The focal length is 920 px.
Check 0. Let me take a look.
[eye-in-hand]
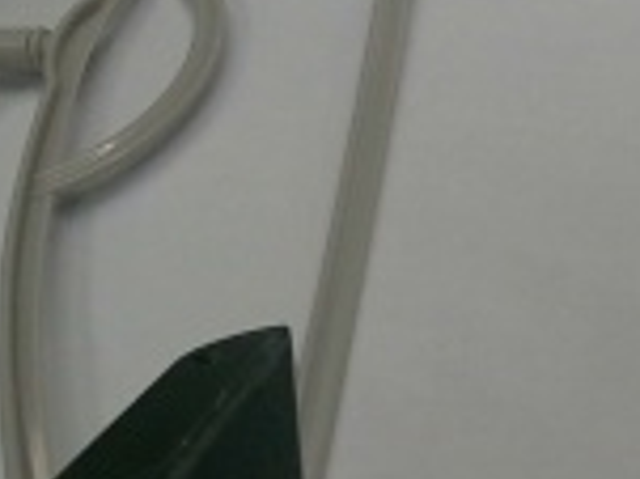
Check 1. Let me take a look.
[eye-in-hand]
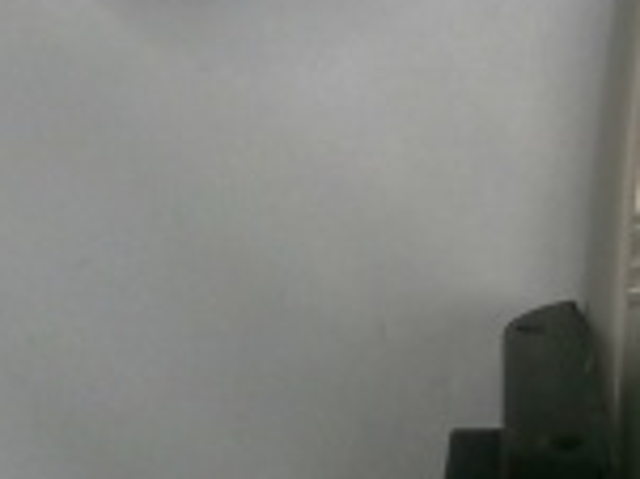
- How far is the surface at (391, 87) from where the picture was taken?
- ~11.7 centimetres
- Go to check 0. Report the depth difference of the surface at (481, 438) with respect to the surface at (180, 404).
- ~12.4 centimetres
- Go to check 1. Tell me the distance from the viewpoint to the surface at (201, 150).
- ~12.3 centimetres
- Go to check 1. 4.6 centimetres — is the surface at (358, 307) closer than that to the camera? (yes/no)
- no
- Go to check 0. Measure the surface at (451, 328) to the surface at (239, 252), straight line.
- ~6.5 centimetres
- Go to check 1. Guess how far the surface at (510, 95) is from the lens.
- ~11.2 centimetres
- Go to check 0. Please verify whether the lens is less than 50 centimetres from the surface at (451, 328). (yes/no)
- yes
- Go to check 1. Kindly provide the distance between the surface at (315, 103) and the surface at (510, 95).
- ~2.4 centimetres
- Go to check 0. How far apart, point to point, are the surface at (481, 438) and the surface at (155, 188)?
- ~12.6 centimetres
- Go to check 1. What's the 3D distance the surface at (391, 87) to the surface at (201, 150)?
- ~2.5 centimetres
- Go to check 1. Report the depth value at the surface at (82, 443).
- ~12.3 centimetres
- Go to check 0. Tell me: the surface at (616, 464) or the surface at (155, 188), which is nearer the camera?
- the surface at (616, 464)
